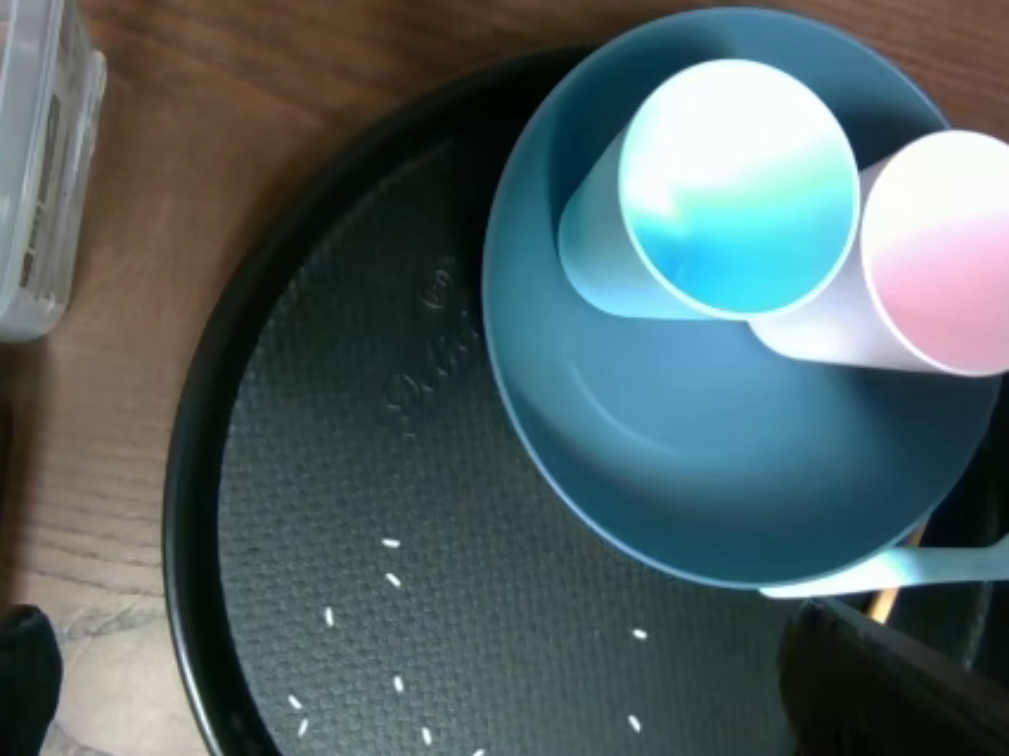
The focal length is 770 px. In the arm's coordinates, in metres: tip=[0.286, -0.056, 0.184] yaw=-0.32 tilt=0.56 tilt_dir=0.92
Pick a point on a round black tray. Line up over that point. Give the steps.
Round black tray: pixel (346, 451)
Spot straight below the gripper: (315, 497)
Offset right in the image ≈ 0.010 m
Offset up in the image ≈ 0.016 m
Image right, in the arm's axes = (cos(yaw), sin(yaw)) = (cos(-0.32), sin(-0.32)) = (0.949, -0.315)
Image up, in the arm's axes = (-sin(yaw), cos(yaw)) = (0.315, 0.949)
Move = offset right × image right + offset up × image up = 0.010 × (0.949, -0.315) + 0.016 × (0.315, 0.949) = (0.015, 0.012) m
Goal = tip + move = (0.286, -0.056) + (0.015, 0.012) = (0.301, -0.044) m
Distance to move = √(0.015² + 0.012²) = 0.019 m
Lined up to begin with (within 0.02 m)? 0.019 < 0.02, so yes
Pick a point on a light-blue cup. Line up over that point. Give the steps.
Light-blue cup: pixel (709, 223)
Spot straight below the gripper: (315, 497)
Offset right in the image ≈ 0.132 m
Offset up in the image ≈ 0.097 m
Image right, in the arm's axes = (cos(yaw), sin(yaw)) = (cos(-0.32), sin(-0.32)) = (0.949, -0.315)
Image up, in the arm's axes = (-sin(yaw), cos(yaw)) = (0.315, 0.949)
Move = offset right × image right + offset up × image up = 0.132 × (0.949, -0.315) + 0.097 × (0.315, 0.949) = (0.156, 0.050) m
Goal = tip + move = (0.286, -0.056) + (0.156, 0.050) = (0.442, -0.006) m
Distance to move = √(0.156² + 0.050²) = 0.164 m
Lined up to begin with (within 0.02 m)? 0.164 ≥ 0.02, so no
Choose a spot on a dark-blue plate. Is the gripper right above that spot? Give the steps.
Dark-blue plate: pixel (752, 465)
Spot straight below the gripper: (315, 497)
Offset right in the image ≈ 0.169 m
Offset up in the image ≈ 0.011 m
Image right, in the arm's axes = (cos(yaw), sin(yaw)) = (cos(-0.32), sin(-0.32)) = (0.949, -0.315)
Image up, in the arm's axes = (-sin(yaw), cos(yaw)) = (0.315, 0.949)
Move = offset right × image right + offset up × image up = 0.169 × (0.949, -0.315) + 0.011 × (0.315, 0.949) = (0.164, -0.043) m
Goal = tip + move = (0.286, -0.056) + (0.164, -0.043) = (0.450, -0.099) m
Distance to move = √(0.164² + (-0.043)²) = 0.170 m
Lined up (within 0.02 m)? 0.170 ≥ 0.02, so no
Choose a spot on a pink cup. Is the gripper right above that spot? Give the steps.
Pink cup: pixel (941, 302)
Spot straight below the gripper: (315, 497)
Offset right in the image ≈ 0.183 m
Offset up in the image ≈ 0.065 m
Image right, in the arm's axes = (cos(yaw), sin(yaw)) = (cos(-0.32), sin(-0.32)) = (0.949, -0.315)
Image up, in the arm's axes = (-sin(yaw), cos(yaw)) = (0.315, 0.949)
Move = offset right × image right + offset up × image up = 0.183 × (0.949, -0.315) + 0.065 × (0.315, 0.949) = (0.194, 0.004) m
Goal = tip + move = (0.286, -0.056) + (0.194, 0.004) = (0.480, -0.052) m
Distance to move = √(0.194² + 0.004²) = 0.194 m
Lined up (within 0.02 m)? 0.194 ≥ 0.02, so no
